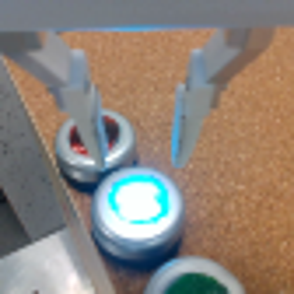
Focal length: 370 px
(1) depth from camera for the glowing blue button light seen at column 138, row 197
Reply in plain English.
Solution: I'd say 25.5 centimeters.
